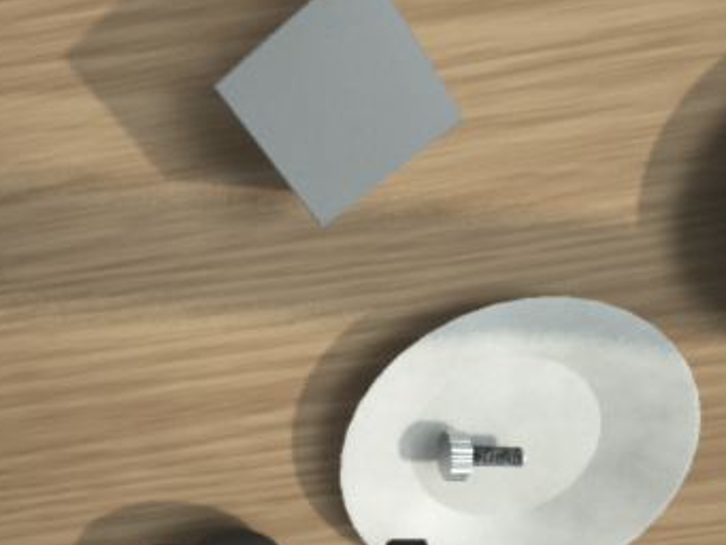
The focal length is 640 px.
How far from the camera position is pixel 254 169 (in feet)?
0.858

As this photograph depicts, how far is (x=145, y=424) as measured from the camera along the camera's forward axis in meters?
0.290

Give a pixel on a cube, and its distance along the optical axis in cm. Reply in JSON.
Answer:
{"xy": [339, 92], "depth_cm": 20.4}

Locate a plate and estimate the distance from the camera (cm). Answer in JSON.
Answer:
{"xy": [543, 399], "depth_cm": 31.3}

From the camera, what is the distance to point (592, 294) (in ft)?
0.994

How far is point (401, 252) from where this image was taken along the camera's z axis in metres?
0.282

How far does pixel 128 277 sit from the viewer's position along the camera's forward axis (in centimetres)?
26.7

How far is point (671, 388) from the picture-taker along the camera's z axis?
0.303 m

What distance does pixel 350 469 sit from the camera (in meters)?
0.290

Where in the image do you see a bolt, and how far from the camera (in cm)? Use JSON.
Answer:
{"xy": [465, 456], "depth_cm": 29.1}

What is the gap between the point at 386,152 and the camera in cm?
21.2

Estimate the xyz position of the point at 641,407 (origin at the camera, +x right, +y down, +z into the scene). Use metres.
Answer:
(0.128, 0.065, 0.313)
